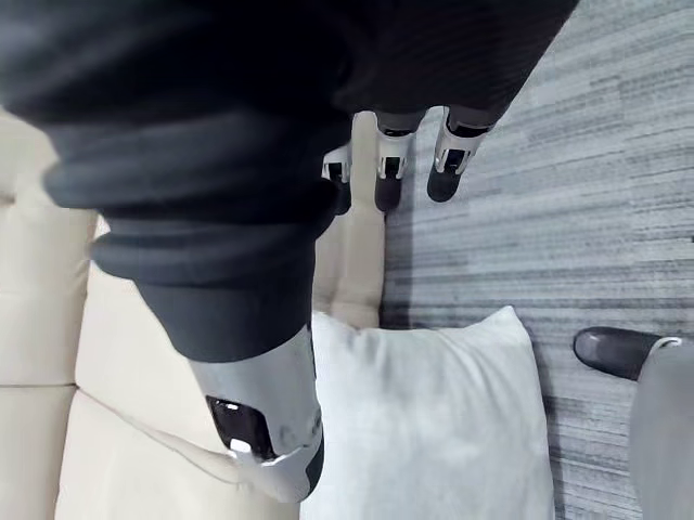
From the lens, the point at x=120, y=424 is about 51.4 cm away.
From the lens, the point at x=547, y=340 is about 54.8 cm away.
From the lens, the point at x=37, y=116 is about 4.6 cm away.
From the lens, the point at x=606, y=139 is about 57.1 cm away.
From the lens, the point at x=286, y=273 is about 6.8 cm away.
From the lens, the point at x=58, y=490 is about 61.3 cm away.
